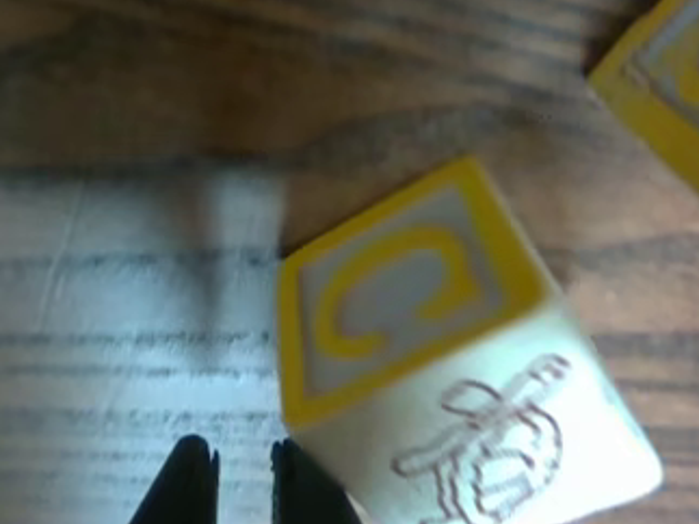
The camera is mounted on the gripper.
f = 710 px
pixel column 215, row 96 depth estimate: 3.2in
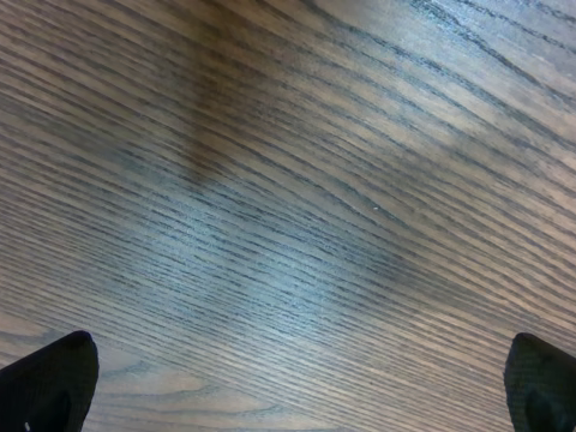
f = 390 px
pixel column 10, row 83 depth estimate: 4.5in
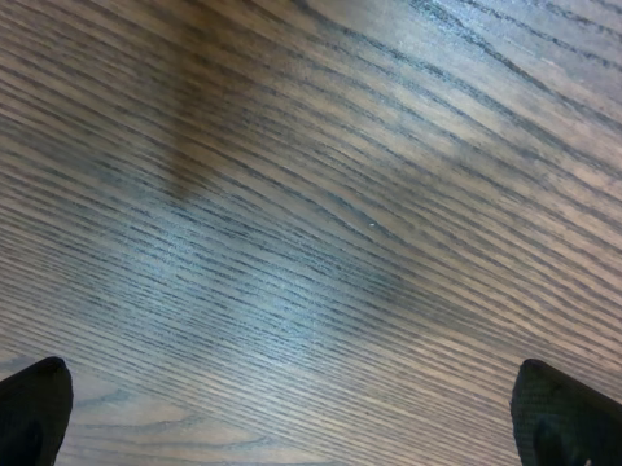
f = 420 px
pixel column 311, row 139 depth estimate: 4.6in
